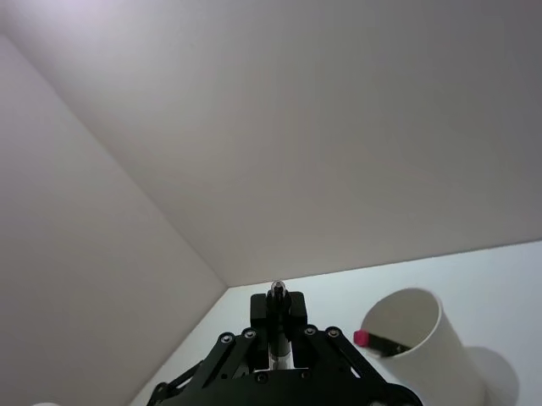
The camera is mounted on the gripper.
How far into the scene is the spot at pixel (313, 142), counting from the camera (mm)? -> 619 millimetres
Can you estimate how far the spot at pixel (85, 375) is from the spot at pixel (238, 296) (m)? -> 0.427 metres
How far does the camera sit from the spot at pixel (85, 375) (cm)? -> 79.1 centimetres
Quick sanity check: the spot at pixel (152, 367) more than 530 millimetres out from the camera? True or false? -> True
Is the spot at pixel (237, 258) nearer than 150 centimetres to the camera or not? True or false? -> True
